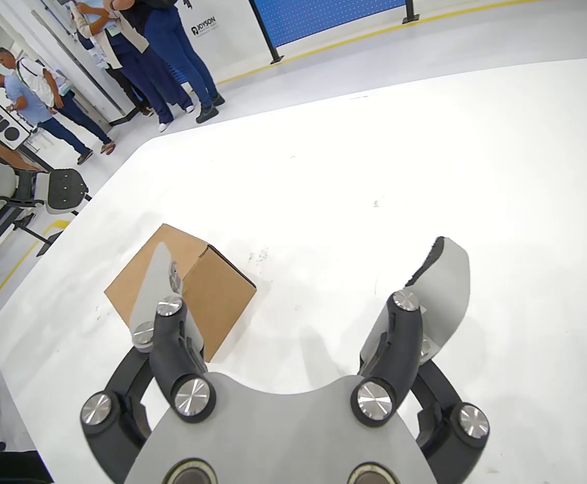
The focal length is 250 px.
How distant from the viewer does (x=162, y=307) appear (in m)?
0.09

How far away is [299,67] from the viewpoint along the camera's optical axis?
2.44m

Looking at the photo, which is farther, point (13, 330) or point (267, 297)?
point (13, 330)

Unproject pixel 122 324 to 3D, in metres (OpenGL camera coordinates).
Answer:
(-0.214, -0.103, -0.306)

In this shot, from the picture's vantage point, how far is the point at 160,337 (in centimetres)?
7.6

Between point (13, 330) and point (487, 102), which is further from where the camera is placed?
point (13, 330)

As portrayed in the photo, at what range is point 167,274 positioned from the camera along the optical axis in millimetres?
103

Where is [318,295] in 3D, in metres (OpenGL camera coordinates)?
(0.019, -0.049, -0.225)

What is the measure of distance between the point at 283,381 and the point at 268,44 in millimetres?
3317

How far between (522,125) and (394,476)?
32.3 centimetres

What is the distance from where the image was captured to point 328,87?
1965mm

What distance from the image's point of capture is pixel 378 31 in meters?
2.24

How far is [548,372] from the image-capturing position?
0.14 metres

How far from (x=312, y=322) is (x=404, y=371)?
152mm

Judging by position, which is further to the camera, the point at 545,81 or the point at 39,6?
the point at 39,6

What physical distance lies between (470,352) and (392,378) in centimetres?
13.3

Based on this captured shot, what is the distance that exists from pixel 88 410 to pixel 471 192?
27.8cm

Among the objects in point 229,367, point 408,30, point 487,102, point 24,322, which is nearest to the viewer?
point 229,367

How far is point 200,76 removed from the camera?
2.05m

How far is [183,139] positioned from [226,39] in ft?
10.01

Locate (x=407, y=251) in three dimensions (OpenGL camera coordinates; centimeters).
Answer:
(9.5, -1.0, -21.3)

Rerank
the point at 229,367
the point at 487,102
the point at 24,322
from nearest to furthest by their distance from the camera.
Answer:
the point at 229,367
the point at 487,102
the point at 24,322

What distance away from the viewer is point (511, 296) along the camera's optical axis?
0.17 m
